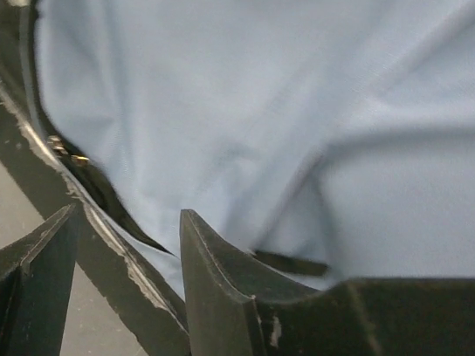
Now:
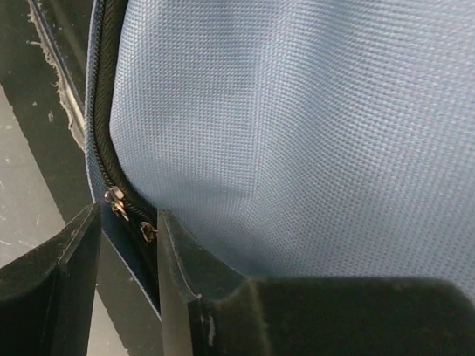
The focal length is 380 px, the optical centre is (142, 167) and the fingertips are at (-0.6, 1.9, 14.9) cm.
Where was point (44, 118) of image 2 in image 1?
[15, 148]
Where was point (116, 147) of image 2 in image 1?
[50, 113]
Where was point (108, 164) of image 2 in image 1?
[50, 123]
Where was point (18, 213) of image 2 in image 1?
[9, 225]
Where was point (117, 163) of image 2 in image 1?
[54, 122]
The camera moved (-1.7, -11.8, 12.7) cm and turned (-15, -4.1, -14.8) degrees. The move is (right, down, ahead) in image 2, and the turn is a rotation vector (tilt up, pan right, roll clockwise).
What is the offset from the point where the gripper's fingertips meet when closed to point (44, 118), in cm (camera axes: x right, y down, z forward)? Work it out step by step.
Same point in image 1: (15, 148)
Lens distortion: small
Corrected for the turn = (15, 148) rotated by (15, 4.1, 14.8) degrees = (60, 17)
Shift in y = 17 - 118 = -101 px
Pixels from centre = 17 - 167 = -150 px
Depth = (focal length * move down - pixels from centre * move ahead) / shift = (380 * (-11.8) - (-150) * 12.7) / (-101) = (-4484 - (-1905)) / (-101) = -2579 / (-101) = 25.5 cm
Right of the camera = (x - centre x) * depth / focal length = (44 - 142) * 25.5 / 380 = -6.6 cm
Down from the camera = (y - centre y) * depth / focal length = (118 - 167) * 25.5 / 380 = -3.3 cm
From the fingertips = (right, down, depth) - fingertips = (-6.6, -3.3, 25.5) - (-0.6, 1.9, 14.9) = (-6.0, -5.2, 10.6) cm
Between the fingers? no
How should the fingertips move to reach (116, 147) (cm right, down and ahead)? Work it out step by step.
Same point in image 1: (50, 113)
Lens distortion: small
Corrected for the turn = (50, 113) rotated by (15, 4.1, 14.8) degrees = (103, -13)
Shift in y = -13 - 147 = -160 px
Pixels from centre = -13 - 167 = -180 px
Depth = (focal length * move down - pixels from centre * move ahead) / shift = (380 * (-11.8) - (-180) * 12.7) / (-160) = (-4484 - (-2286)) / (-160) = -2198 / (-160) = 13.7 cm
Right of the camera = (x - centre x) * depth / focal length = (116 - 142) * 13.7 / 380 = -0.9 cm
Down from the camera = (y - centre y) * depth / focal length = (147 - 167) * 13.7 / 380 = -0.7 cm
From the fingertips = (right, down, depth) - fingertips = (-0.9, -0.7, 13.7) - (-0.6, 1.9, 14.9) = (-0.3, -2.6, -1.2) cm
Between the fingers? no
